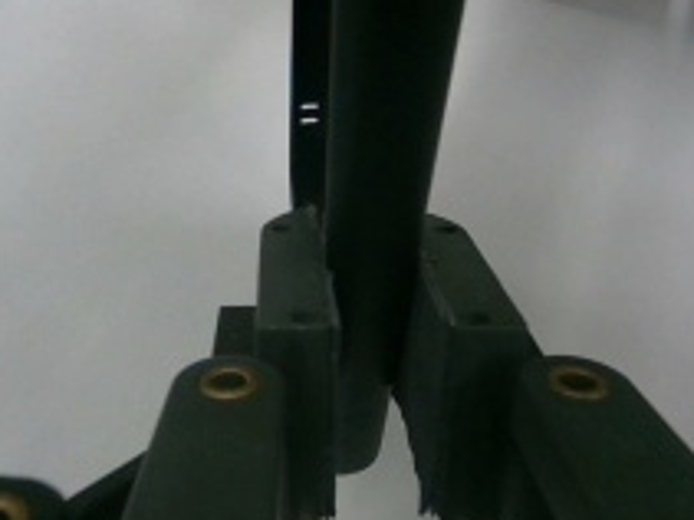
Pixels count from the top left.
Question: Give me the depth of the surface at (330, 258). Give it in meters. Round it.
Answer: 0.09 m

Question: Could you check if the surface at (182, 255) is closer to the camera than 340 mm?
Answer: yes

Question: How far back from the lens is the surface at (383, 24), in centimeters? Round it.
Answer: 7 cm

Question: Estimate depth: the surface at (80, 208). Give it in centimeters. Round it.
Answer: 19 cm

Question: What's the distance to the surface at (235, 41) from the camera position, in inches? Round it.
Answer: 9 in

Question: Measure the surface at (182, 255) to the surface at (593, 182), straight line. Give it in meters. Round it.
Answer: 0.12 m

